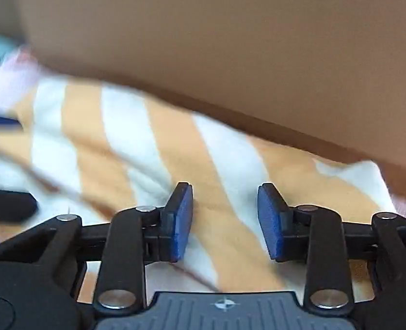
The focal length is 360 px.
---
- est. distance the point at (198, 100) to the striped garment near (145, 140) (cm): 8.4
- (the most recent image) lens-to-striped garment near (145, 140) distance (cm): 17.3
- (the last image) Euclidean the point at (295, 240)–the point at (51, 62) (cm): 30.9
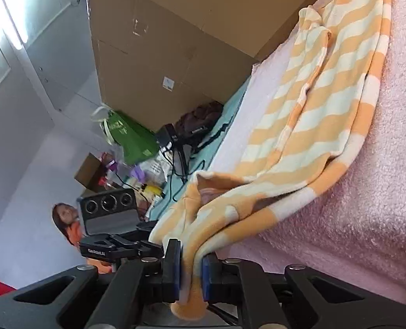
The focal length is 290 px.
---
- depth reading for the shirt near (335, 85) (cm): 22.2
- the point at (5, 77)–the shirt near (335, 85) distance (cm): 195.6
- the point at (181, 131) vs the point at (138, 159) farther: point at (138, 159)
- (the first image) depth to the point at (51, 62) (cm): 32.1
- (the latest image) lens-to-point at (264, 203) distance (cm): 12.7
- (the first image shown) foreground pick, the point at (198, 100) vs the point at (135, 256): point at (135, 256)
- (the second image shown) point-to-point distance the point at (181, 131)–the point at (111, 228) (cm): 71.3
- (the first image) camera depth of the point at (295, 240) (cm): 9.4
